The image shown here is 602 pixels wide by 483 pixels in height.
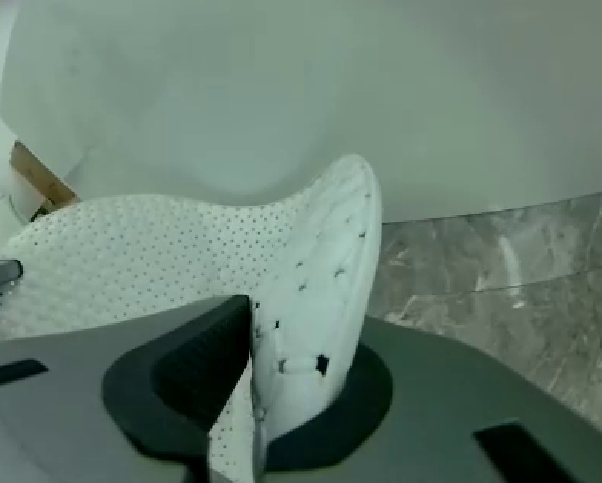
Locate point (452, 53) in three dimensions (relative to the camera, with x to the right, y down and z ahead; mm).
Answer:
(172, -179, 179)

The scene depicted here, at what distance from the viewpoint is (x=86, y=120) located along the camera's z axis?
0.905 feet

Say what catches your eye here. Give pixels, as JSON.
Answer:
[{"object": "mat", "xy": [132, 263]}]

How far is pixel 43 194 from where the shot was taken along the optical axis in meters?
1.469

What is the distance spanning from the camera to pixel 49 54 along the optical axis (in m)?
0.154

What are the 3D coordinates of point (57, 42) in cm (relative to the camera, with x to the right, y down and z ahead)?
(-36.7, -28.5, 14.3)

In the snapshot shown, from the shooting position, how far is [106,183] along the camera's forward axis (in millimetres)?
442

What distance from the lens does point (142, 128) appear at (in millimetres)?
289

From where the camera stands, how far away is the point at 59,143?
334 mm

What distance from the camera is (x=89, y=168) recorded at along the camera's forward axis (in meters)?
0.397

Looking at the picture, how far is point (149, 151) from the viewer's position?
1.084 feet

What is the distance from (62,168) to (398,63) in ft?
2.658
